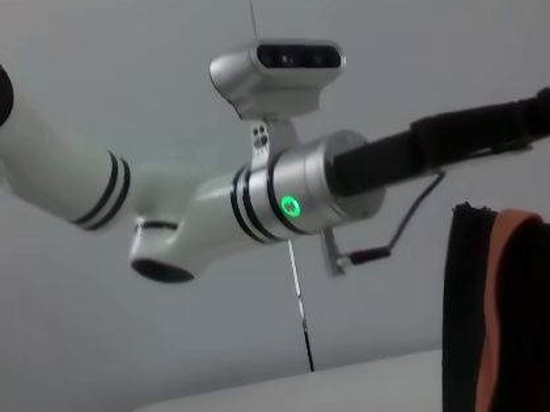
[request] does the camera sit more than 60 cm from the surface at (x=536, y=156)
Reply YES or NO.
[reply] YES.
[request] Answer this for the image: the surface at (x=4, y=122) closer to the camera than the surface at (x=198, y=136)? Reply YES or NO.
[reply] YES.
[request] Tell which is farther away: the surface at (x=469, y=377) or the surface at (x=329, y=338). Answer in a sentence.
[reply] My answer is the surface at (x=329, y=338).
